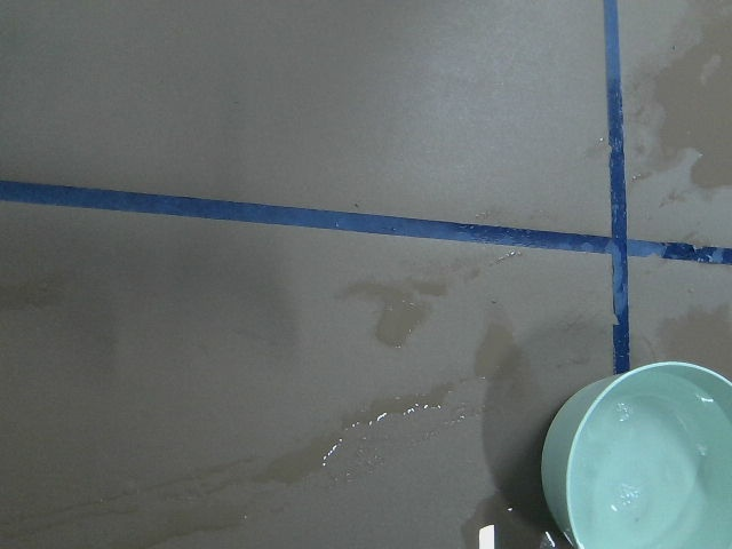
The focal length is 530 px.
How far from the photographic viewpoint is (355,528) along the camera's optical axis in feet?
0.867

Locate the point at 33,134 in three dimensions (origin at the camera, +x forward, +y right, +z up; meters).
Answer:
(0.256, -0.161, 0.069)

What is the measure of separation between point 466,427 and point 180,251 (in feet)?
0.566

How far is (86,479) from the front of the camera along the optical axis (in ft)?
0.798

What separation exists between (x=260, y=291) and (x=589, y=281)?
0.185 m

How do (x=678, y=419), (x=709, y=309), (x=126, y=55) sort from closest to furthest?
(x=126, y=55) → (x=678, y=419) → (x=709, y=309)

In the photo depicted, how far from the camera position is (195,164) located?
270 mm

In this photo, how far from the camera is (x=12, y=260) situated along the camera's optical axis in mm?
248

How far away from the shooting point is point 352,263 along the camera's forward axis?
280 mm

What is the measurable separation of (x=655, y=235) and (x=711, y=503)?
0.151 m

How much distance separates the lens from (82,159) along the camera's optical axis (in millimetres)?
259

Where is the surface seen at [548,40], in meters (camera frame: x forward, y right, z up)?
(0.320, 0.109, 0.143)

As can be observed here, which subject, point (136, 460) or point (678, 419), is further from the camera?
point (678, 419)

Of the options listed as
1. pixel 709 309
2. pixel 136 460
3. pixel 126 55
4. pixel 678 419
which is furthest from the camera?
pixel 709 309

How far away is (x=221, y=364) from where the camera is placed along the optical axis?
0.261m

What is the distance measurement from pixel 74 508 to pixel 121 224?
0.436 ft

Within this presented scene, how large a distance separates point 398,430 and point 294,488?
0.059 metres

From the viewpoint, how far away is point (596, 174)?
315mm

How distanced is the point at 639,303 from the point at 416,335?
13.7cm

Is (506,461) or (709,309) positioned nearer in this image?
(506,461)

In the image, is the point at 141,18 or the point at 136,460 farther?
the point at 141,18

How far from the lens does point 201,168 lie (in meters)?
0.270

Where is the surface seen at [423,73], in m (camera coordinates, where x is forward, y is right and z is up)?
(0.301, 0.032, 0.115)
